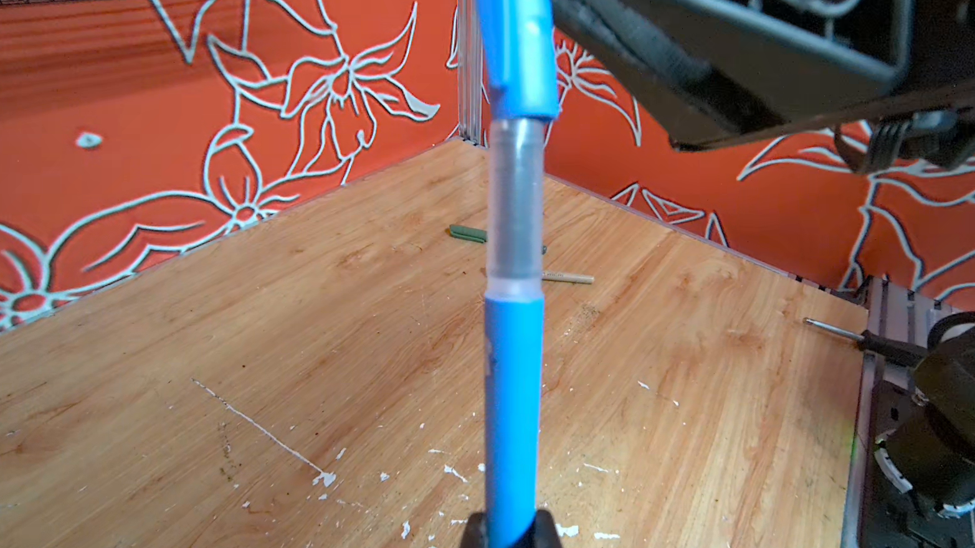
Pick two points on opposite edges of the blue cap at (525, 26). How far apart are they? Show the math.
Actual size ≈ 1.3 cm
Edge pixels: (481, 31), (553, 24)
Size in the image = √((553 − 481)² + (31 − 24)²) = 72 px
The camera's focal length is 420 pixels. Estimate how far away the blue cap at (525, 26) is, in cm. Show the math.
Distance from the camera = focal length × actual size ÷ size in the image = 420 × 1.3 ÷ 72 = 7.6 cm
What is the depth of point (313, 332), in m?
0.446
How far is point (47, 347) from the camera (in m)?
0.409
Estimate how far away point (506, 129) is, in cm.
7.5
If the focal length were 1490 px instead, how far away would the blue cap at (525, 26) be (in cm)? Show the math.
Distance from the camera = focal length × actual size ÷ size in the image = 1490 × 1.3 ÷ 72 = 26.9 cm
